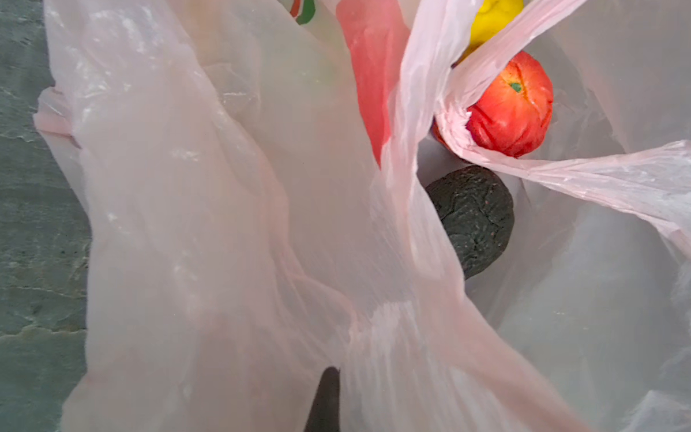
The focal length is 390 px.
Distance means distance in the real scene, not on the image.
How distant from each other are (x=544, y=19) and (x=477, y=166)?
126mm

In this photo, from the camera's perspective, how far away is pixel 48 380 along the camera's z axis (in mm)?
172

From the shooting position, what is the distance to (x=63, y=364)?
0.573 ft

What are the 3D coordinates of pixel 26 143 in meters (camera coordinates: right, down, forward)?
(-0.150, -0.033, 0.180)

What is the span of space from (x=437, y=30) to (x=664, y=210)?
12.4 centimetres

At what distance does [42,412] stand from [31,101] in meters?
0.13

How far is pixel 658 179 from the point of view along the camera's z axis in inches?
5.54

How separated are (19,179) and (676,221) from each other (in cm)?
27.8

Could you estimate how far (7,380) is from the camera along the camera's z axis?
0.17 m

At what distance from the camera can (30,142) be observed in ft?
0.59

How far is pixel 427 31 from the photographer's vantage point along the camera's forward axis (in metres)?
0.09

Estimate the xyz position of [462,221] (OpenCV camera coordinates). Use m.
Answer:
(0.063, 0.001, 0.209)

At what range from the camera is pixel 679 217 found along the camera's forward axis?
0.478 ft

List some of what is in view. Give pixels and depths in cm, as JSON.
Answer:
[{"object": "red apple", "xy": [510, 105], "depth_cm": 21.5}, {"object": "dark avocado", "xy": [473, 219], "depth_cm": 21.0}]

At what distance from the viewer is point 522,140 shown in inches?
8.57
